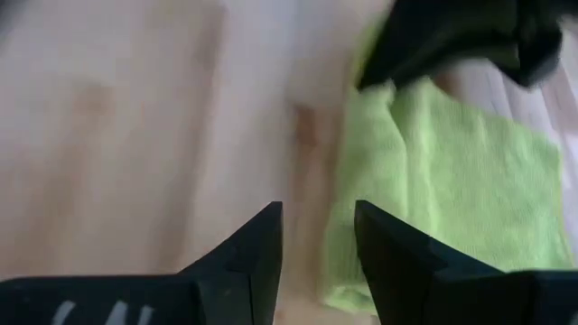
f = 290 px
The towel at x=452, y=181 lies roughly 11.3 cm from the fingertips.
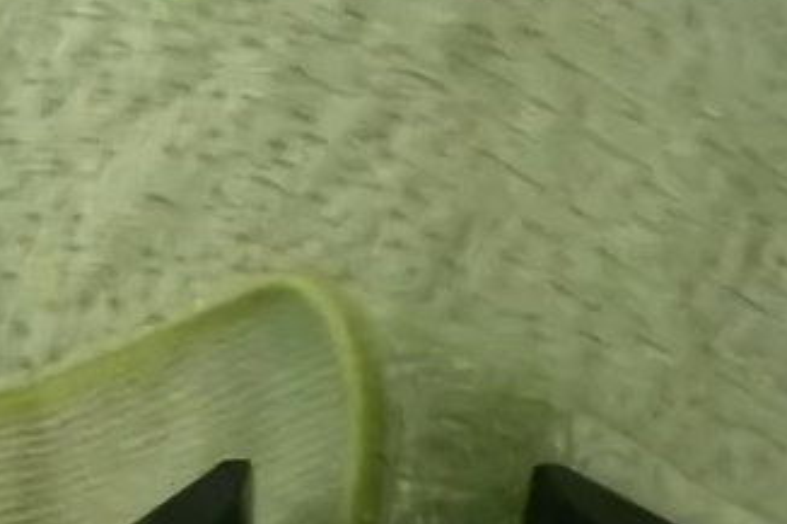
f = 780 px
The folded hem at x=358, y=481 lies roughly 1.1 cm from the fingertips.
